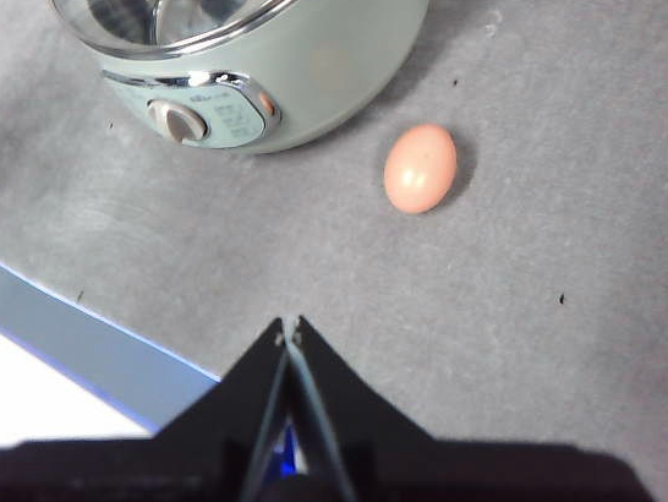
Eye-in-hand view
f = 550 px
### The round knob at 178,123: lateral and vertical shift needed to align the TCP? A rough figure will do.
left 71mm, then up 5mm

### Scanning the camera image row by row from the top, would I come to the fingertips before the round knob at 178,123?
no

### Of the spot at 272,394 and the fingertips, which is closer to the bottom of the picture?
the spot at 272,394

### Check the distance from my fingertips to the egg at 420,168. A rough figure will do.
226mm

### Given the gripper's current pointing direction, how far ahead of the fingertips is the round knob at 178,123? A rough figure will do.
237mm

